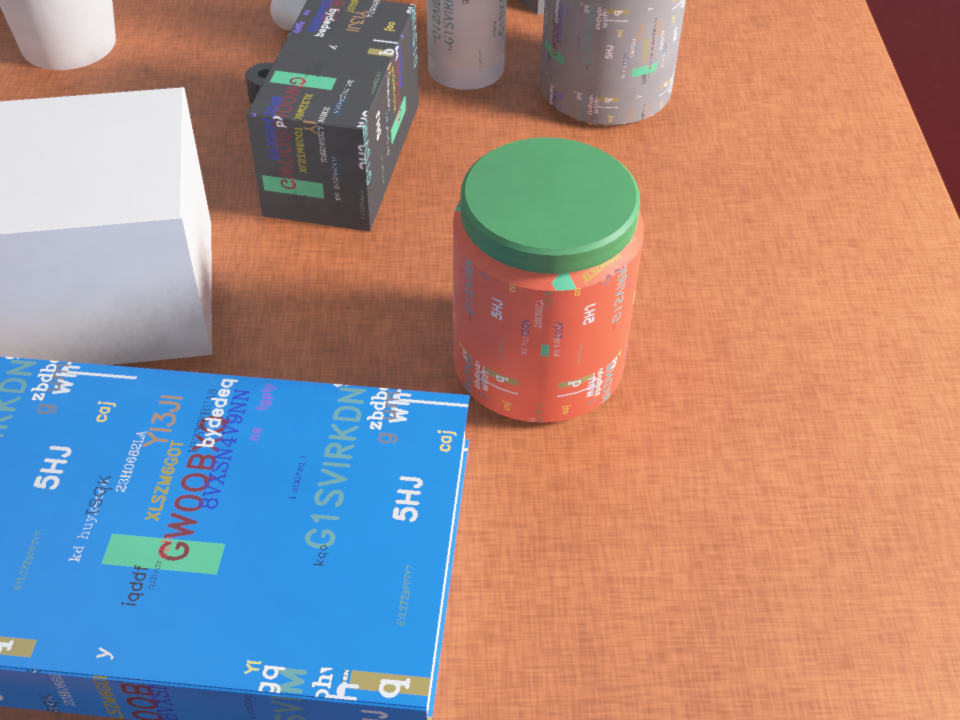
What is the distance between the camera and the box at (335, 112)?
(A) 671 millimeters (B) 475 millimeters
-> A
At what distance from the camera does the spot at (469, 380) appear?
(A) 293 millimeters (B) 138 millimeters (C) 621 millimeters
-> C
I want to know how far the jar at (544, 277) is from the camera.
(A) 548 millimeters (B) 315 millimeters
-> A
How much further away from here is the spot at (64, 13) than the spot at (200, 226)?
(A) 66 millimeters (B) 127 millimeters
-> B
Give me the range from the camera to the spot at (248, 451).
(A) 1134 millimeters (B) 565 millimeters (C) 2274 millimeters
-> B
